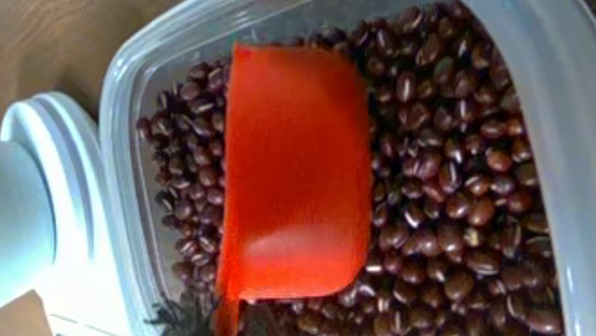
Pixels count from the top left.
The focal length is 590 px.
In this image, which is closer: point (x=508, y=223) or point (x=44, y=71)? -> point (x=508, y=223)
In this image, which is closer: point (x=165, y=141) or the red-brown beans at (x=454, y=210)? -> red-brown beans at (x=454, y=210)
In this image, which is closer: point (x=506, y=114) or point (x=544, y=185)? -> point (x=544, y=185)
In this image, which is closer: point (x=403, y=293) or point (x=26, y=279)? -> point (x=403, y=293)
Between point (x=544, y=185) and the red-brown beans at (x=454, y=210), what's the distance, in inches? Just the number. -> 2.4
